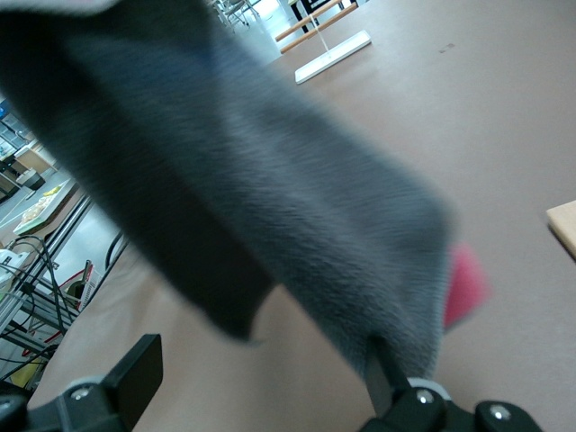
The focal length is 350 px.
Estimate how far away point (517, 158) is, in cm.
42.1
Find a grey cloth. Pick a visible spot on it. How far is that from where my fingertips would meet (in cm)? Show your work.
Where the fingertips would meet: at (267, 344), depth ≈ 16.4 cm
Grey cloth: at (271, 180), depth ≈ 14.6 cm
Forward = object depth − fingertip depth = 14.6 − 16.4 = -1.8 cm
Right of the fingertips ≈ 0.3 cm
Down from the fingertips ≈ -7.5 cm
Distance = √(forward² + right² + down²) = √((-1.8)² + 0.3² + (-7.5)²) = 7.7 cm
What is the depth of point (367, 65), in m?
0.836
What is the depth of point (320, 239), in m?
0.144
